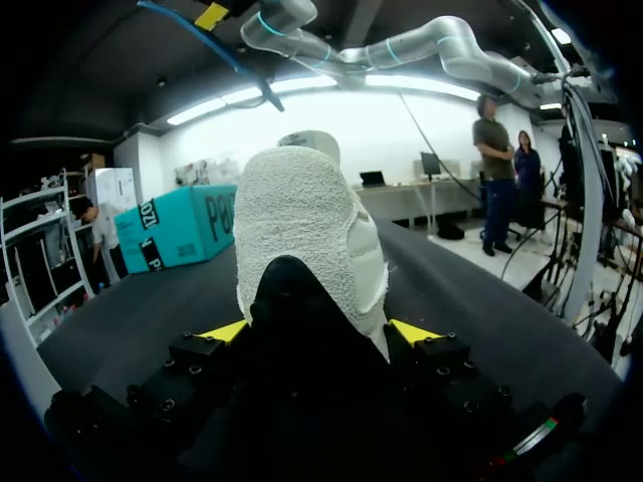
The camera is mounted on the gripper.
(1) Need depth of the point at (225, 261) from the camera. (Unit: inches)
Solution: Depth: 14.6 in.
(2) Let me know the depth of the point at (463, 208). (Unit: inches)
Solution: The camera is 134.4 in from the point at (463, 208).
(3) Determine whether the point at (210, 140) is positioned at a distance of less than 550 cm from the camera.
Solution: Yes
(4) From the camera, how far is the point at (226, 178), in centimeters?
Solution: 287.4 cm, roughly.
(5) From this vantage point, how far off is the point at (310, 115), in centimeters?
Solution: Depth: 286.7 cm.
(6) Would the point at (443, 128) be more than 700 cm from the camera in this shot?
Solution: No
